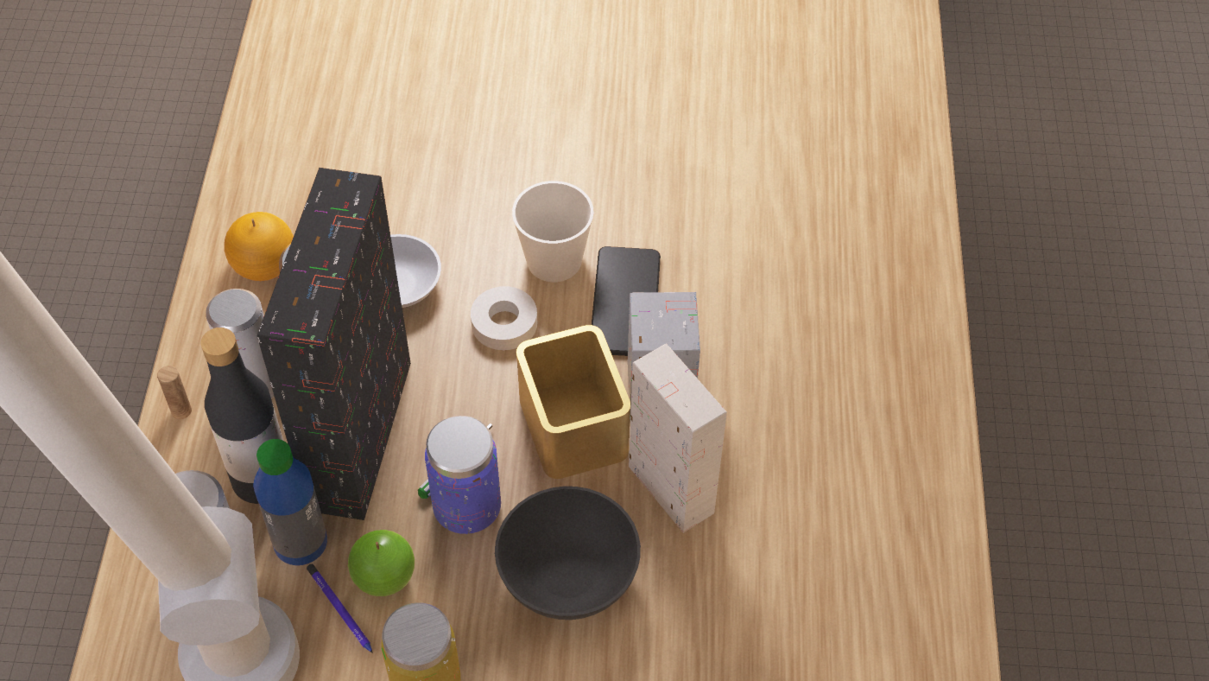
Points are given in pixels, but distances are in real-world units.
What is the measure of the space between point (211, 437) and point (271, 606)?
0.225m

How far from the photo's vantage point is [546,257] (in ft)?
5.557

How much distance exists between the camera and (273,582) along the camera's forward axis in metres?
1.528

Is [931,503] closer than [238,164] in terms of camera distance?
Yes

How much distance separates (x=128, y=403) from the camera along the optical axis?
2.413m

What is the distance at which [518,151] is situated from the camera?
1.849m

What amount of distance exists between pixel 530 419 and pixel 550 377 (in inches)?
2.41

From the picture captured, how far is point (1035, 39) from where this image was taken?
287.9 centimetres

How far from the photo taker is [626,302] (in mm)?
1713

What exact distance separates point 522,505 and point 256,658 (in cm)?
28.0

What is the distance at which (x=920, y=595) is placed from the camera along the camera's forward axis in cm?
152.5

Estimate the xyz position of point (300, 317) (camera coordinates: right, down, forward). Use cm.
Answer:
(-25.4, -1.9, 134.4)

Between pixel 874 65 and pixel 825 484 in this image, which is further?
pixel 874 65

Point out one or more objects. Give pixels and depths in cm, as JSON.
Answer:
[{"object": "bowl", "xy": [567, 552], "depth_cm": 154.4}, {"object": "jar", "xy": [420, 645], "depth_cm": 137.8}]

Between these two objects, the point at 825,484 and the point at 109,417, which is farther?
the point at 825,484

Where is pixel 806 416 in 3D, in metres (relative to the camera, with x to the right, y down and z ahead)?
(0.205, 0.077, 1.641)

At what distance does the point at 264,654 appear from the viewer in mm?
1441

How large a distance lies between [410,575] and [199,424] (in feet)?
0.967
